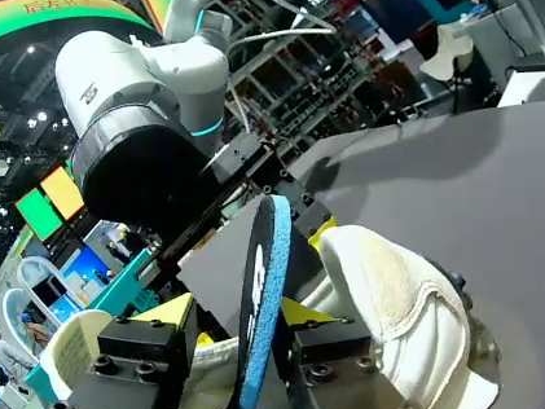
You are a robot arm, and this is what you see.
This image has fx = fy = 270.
Query: How far back from the lens is pixel <458, 73>?
Result: 1.49 m
Query: Which one is closer to the lens, pixel <293, 375> or pixel <236, 254>, in this image?
Result: pixel <293, 375>
Query: Need the farther of pixel <47, 170> and pixel <306, 140> from the camera.
Result: pixel <47, 170>
Query: If I'm looking through this camera, how far away is pixel <477, 259>?
Result: 0.16 m
Query: Find the distance between pixel <79, 100> and the camera.
Result: 0.19 m
Query: How far from pixel <293, 375> is pixel <306, 140>?
Result: 2.41 m
